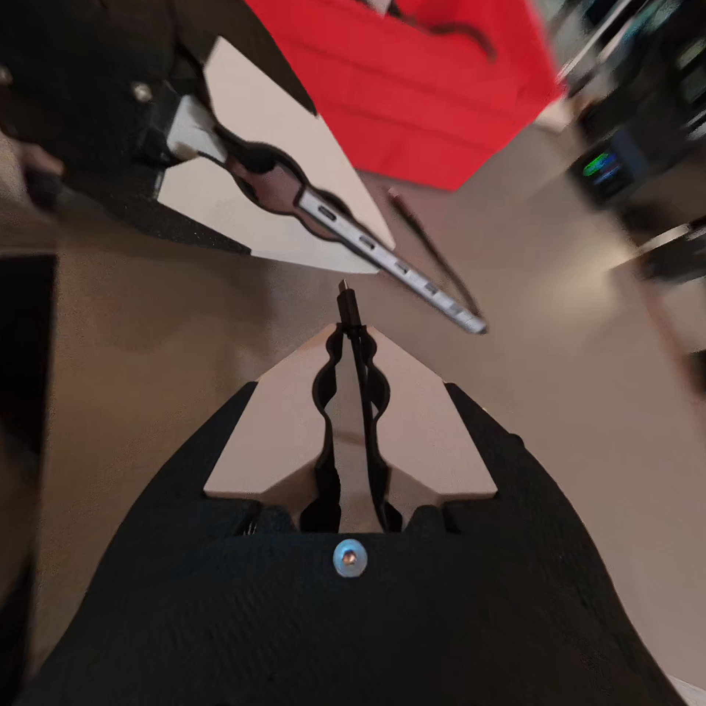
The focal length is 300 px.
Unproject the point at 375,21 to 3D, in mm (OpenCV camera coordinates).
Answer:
(12, -173, 154)

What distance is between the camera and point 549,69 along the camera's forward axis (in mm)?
214

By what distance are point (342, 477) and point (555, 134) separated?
1.723 feet

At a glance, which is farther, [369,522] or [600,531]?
[600,531]

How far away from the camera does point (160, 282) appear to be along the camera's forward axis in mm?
178

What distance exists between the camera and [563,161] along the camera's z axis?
15.61 inches

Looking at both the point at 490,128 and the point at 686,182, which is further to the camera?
the point at 686,182

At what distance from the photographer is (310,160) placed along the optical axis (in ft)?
0.414

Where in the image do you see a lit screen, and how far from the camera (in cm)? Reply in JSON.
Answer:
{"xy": [603, 172], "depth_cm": 36.3}

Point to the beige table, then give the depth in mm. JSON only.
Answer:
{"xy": [535, 420], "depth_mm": 255}

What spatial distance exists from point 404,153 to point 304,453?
26.0cm

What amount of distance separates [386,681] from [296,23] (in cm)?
24.4

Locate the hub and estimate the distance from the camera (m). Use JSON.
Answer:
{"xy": [412, 273], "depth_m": 0.143}

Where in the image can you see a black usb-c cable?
(348, 305)

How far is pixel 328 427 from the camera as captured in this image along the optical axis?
0.080 meters

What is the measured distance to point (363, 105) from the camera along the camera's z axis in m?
0.197

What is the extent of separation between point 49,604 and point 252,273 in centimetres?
18.7

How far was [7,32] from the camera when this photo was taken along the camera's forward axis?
0.094 m

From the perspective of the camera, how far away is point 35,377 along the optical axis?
22.6cm

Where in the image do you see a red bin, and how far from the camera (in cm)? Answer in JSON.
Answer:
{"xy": [405, 95], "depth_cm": 19.3}

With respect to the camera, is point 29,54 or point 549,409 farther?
point 549,409

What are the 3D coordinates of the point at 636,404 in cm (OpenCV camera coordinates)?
(29.9, 5.4, 31.2)
